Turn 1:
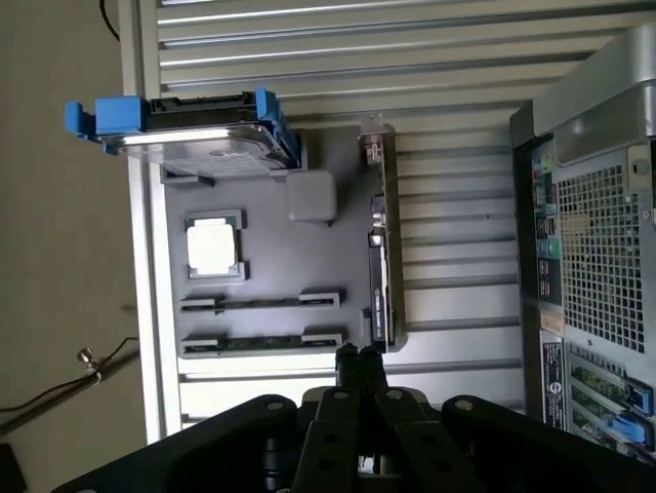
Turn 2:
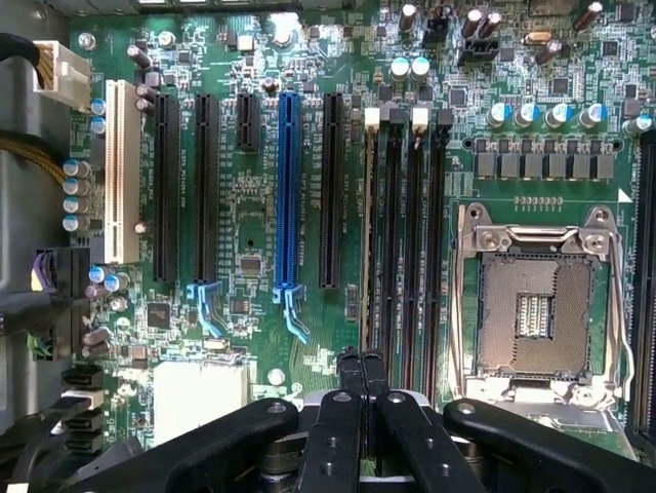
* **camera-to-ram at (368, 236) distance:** 0.191 meters.
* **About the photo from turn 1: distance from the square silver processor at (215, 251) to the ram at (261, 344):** 0.094 meters.
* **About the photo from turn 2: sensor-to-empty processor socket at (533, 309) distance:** 0.186 meters.
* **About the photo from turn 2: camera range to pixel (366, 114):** 0.173 meters.
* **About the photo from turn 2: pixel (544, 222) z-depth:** 0.185 meters.
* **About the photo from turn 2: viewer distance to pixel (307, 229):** 0.195 meters.
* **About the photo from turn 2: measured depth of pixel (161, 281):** 0.193 meters.
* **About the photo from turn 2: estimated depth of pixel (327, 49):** 0.191 meters.
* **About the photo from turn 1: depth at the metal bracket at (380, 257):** 0.294 meters.
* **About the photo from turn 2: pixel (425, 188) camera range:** 0.188 meters.
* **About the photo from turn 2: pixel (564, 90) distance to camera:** 0.182 meters.
